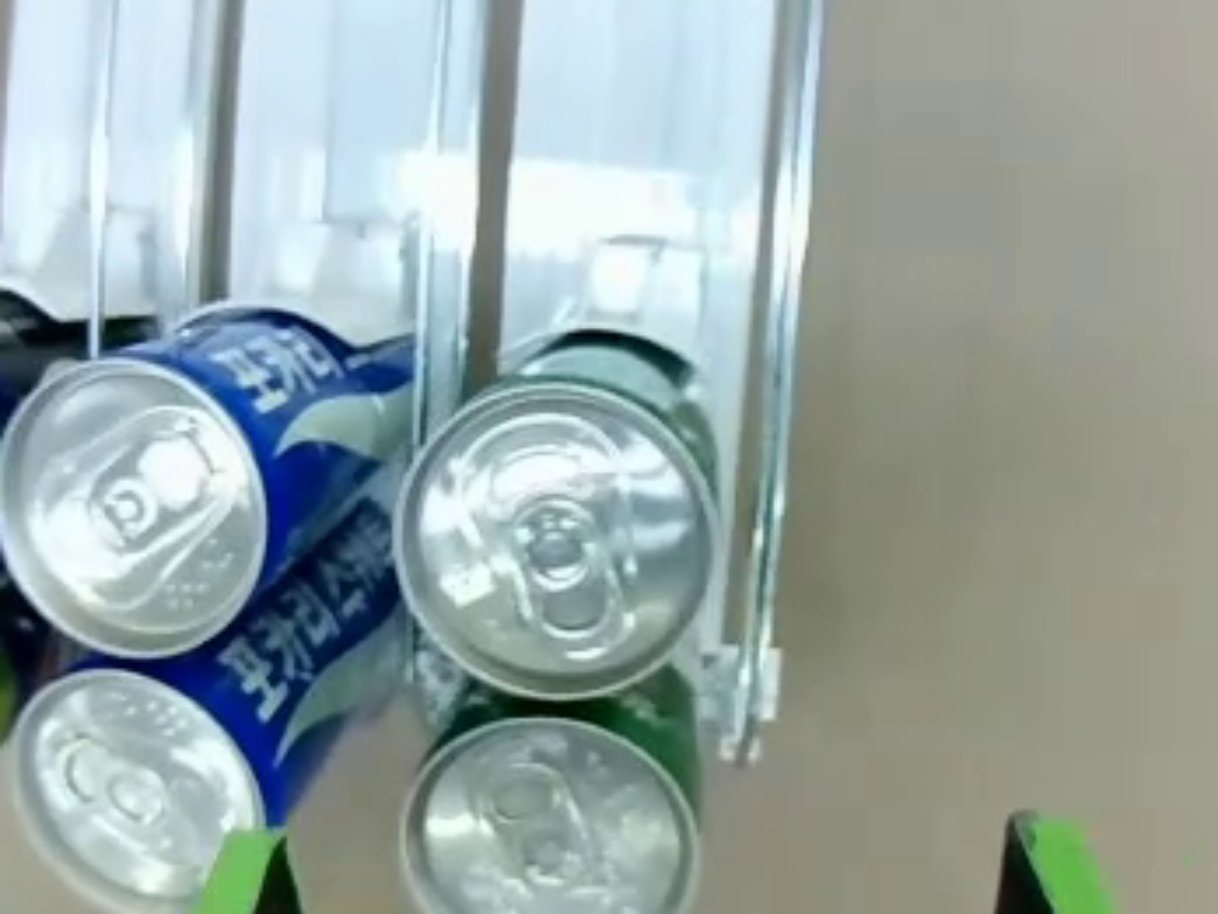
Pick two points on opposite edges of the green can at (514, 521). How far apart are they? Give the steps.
Physical size ≈ 5.0 cm
Opposite edges: (398, 532), (715, 502)
Apparent size = √((715 − 398)² + (532 − 502)²) = 318 px
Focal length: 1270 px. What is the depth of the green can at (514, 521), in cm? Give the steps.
Distance = focal length × physical size ÷ apparent size = 1270 × 5.0 ÷ 318 = 20.0 cm
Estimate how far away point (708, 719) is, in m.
0.346
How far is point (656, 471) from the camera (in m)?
0.196
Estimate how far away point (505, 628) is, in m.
0.199
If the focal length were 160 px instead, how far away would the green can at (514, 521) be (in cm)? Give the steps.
Distance = focal length × physical size ÷ apparent size = 160 × 5.0 ÷ 318 = 2.5 cm
